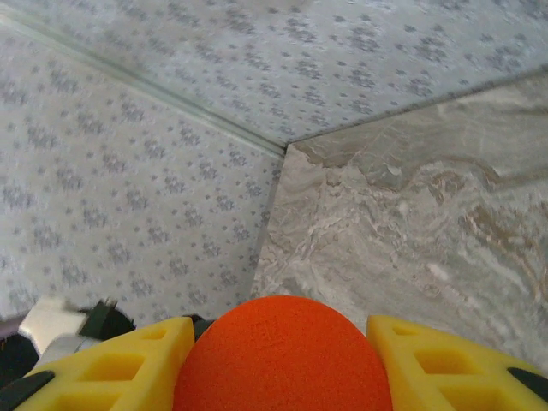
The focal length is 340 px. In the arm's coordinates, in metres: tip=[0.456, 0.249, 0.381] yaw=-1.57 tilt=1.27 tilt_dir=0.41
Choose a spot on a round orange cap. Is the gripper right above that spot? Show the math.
Round orange cap: at (282, 351)
Going straight down, the gripper lands at: (278, 332)
Gap right in the image ≈ 0.013 m
Gap up in the image ≈ -0.009 m
Image right, in the arm's axes = (cos(yaw), sin(yaw)) = (cos(-1.57), sin(-1.57)) = (0.001, -1.000)
Image up, in the arm's axes = (-sin(yaw), cos(yaw)) = (1.000, 0.001)
Move = gap right · image right + gap up · image up = 0.013 · (0.001, -1.000) + (-0.009) · (1.000, 0.001) = (-0.009, -0.013) m
New position = tip + move = (0.456, 0.249) + (-0.009, -0.013) = (0.447, 0.236) m
Distance to move = √((-0.009)² + (-0.013)²) = 0.016 m
Lined up (within 0.02 m)? 0.016 < 0.02, so yes
